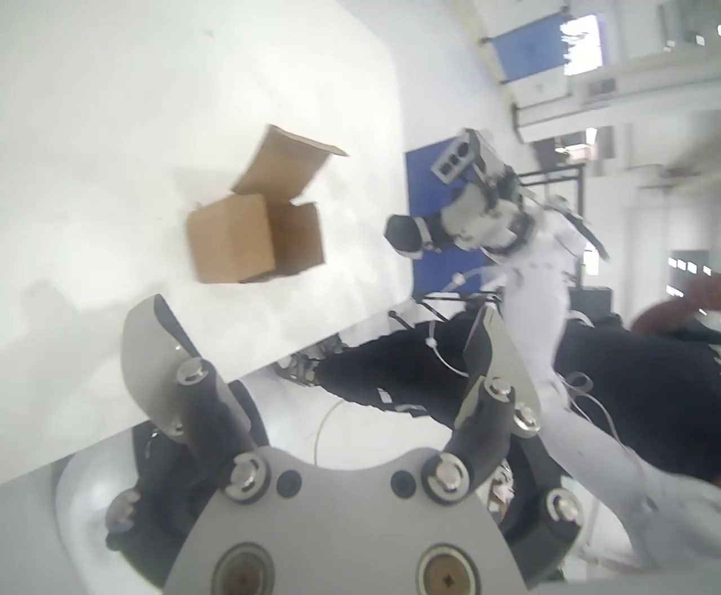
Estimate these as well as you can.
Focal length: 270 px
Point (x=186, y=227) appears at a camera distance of 0.287 m.
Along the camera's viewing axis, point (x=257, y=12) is 0.337 m out.
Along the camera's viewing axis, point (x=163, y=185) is 0.268 m out.
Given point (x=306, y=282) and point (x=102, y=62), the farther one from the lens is point (x=306, y=282).
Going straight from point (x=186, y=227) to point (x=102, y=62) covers 0.164 m.
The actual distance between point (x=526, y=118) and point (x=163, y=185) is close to 6.611 m.
